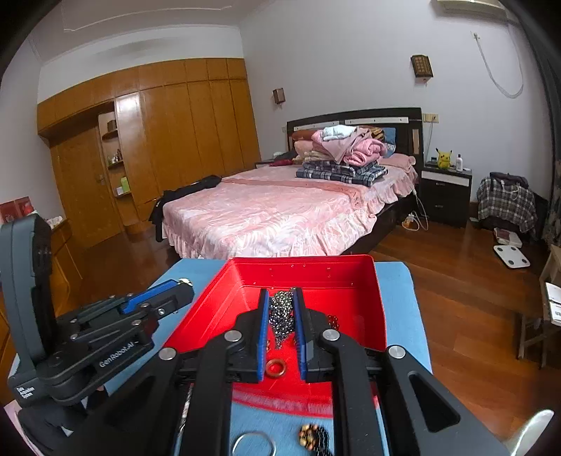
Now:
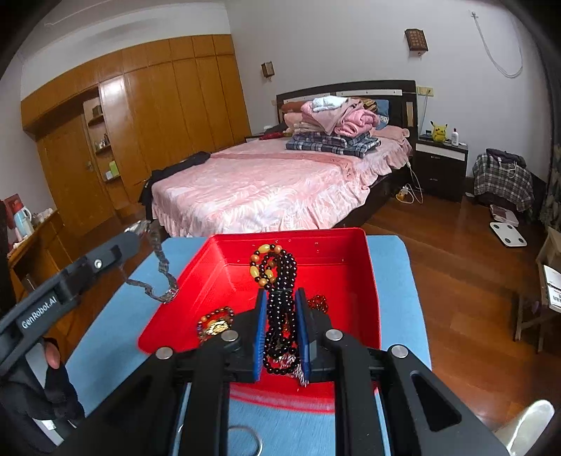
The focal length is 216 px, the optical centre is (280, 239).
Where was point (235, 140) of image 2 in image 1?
[245, 165]
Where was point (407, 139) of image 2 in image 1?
[414, 166]
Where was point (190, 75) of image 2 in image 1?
[203, 97]
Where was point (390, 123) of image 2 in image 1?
[397, 151]
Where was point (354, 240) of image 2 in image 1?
[363, 266]
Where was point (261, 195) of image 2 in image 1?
[273, 222]
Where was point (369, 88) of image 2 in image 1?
[376, 116]
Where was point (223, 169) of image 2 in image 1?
[235, 195]
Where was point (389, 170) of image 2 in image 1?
[396, 198]
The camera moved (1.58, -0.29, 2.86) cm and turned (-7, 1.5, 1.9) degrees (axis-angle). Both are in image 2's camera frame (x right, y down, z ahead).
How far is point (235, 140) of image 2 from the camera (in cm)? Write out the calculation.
Same point in image 1: (245, 165)
Lens distortion: too large to triangulate
Depth ≈ 331.4 cm
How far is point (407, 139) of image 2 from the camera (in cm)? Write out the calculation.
Same point in image 1: (414, 166)
Lens distortion: too large to triangulate
Depth ≈ 161.8 cm
